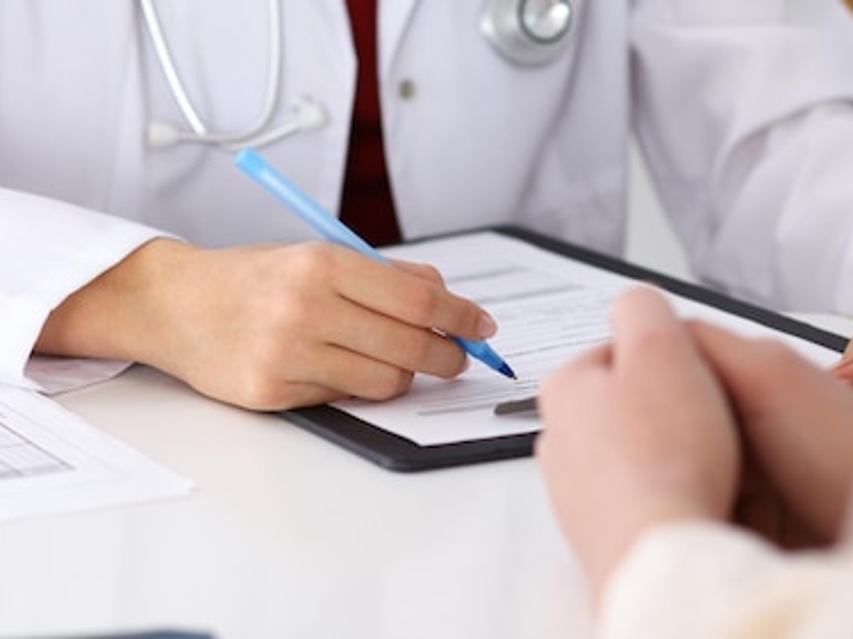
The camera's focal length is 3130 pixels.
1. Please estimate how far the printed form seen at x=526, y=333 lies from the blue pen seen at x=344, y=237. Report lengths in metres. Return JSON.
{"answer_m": 0.11}
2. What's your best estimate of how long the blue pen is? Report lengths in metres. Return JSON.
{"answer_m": 0.15}
